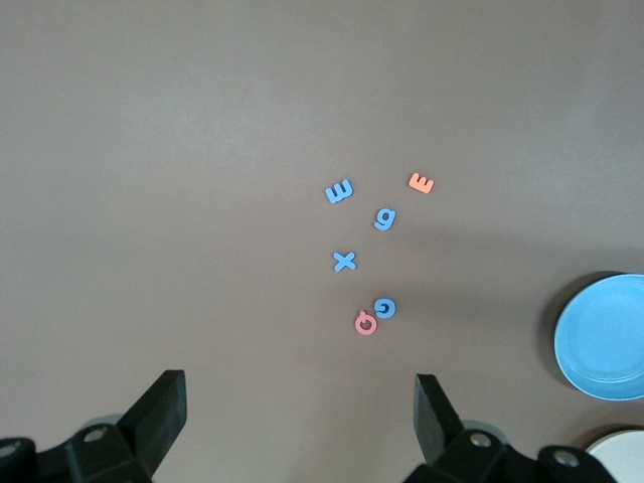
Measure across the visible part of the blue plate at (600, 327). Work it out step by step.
Actual size ≈ 17.9 cm
Opposite edges: (599, 282), (599, 397)
Size in the image = 397 - 282 = 115 px
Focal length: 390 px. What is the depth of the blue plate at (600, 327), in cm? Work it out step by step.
Distance = focal length * actual size / size in the image = 390 * 17.9 / 115 = 60.7 cm
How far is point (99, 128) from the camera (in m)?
0.590
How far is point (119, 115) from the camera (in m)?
0.585
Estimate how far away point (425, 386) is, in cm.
13.8
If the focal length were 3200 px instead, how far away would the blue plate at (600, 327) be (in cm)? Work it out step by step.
Distance = focal length * actual size / size in the image = 3200 * 17.9 / 115 = 498.1 cm
